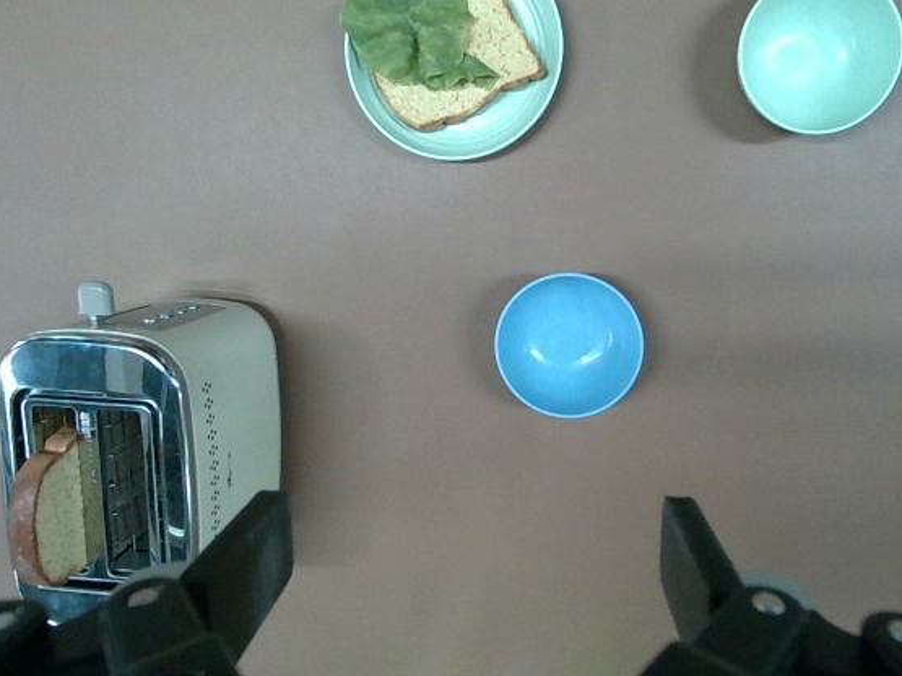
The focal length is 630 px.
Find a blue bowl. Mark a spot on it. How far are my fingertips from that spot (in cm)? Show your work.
Where the fingertips would meet: pixel (477, 531), depth ≈ 16.4 cm
Blue bowl: pixel (568, 338), depth ≈ 62.1 cm
Ahead = object depth - fingertip depth = 62.1 - 16.4 = 45.7 cm
Right of the fingertips ≈ 6.0 cm
Down from the fingertips ≈ -1.7 cm
Distance = sqrt(ahead^2 + right^2 + down^2) = sqrt(45.7^2 + 6.0^2 + (-1.7)^2) = 46.1 cm
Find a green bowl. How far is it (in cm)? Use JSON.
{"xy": [821, 54], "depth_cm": 56.3}
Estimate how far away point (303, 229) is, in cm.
62.7
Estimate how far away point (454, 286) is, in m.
0.63
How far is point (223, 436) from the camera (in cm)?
53.0
